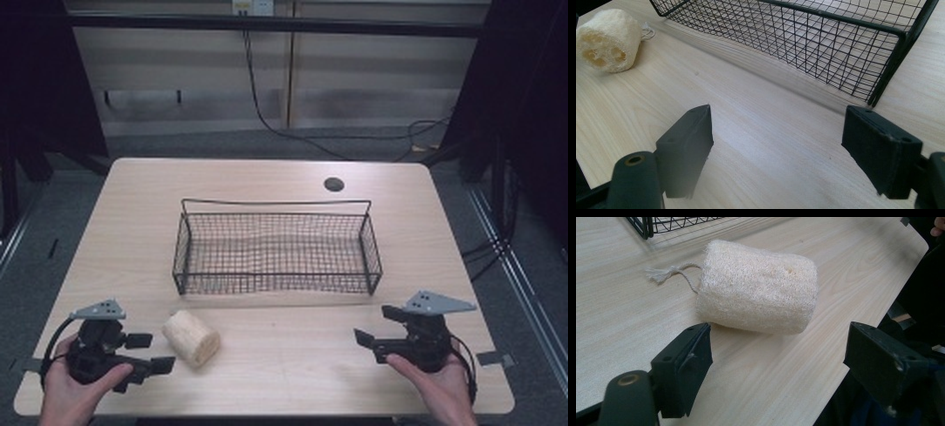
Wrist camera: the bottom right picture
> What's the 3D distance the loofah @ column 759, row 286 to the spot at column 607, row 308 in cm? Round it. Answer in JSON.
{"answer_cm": 11}
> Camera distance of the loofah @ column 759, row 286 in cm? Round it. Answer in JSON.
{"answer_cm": 13}
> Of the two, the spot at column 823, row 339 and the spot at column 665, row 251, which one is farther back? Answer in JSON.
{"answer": "spot at column 823, row 339"}
